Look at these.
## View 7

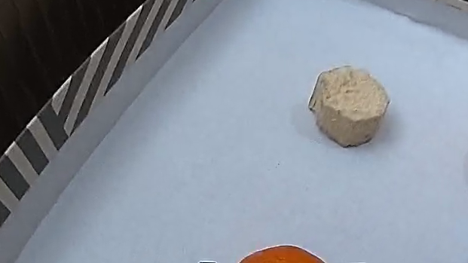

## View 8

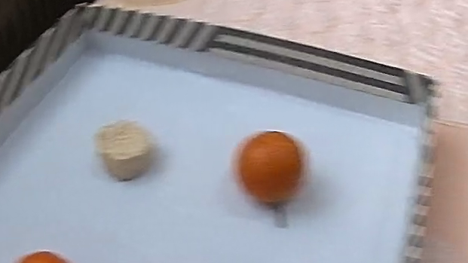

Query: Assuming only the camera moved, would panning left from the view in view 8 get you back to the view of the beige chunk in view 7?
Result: Yes
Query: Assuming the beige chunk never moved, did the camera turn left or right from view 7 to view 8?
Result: Right
